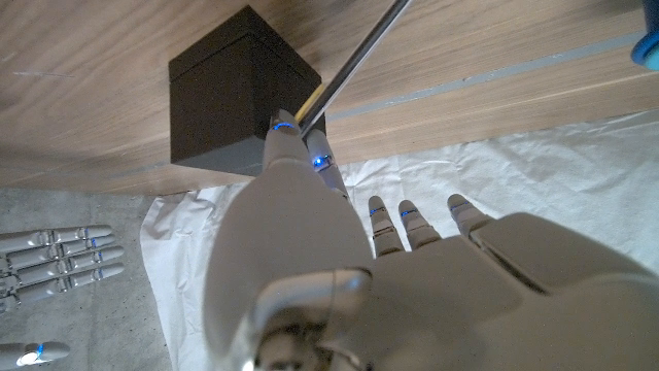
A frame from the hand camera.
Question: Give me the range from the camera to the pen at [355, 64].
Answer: It's roughly 129 millimeters from the lens.

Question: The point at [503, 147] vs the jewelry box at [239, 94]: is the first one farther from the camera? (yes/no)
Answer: Yes.

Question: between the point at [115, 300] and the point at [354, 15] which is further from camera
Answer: The point at [115, 300] sits farther back.

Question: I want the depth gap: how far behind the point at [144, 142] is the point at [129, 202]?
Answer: Roughly 403 millimeters.

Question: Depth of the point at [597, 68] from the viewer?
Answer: That's 241 millimeters.

